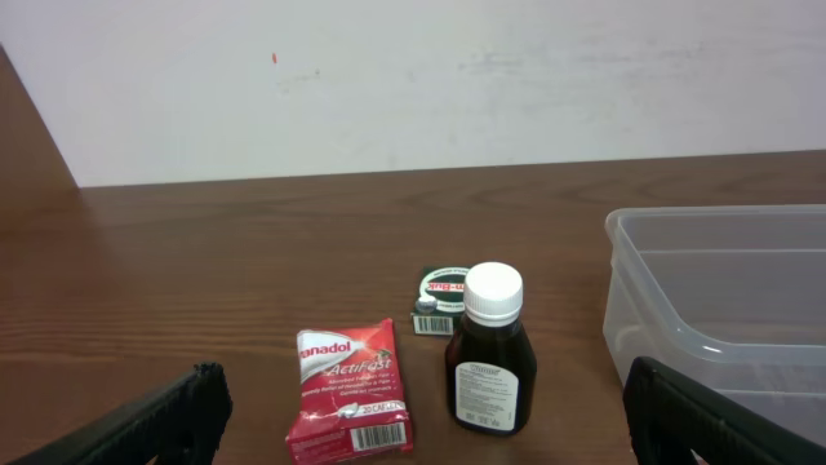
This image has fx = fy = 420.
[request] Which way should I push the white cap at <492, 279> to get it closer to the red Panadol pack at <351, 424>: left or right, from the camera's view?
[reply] left
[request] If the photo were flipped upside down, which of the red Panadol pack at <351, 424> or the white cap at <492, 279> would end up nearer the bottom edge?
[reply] the white cap
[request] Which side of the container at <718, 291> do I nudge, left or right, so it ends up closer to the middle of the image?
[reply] right
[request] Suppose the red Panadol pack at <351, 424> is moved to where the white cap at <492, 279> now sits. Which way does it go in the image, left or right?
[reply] right
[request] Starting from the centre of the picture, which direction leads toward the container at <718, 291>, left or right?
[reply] right
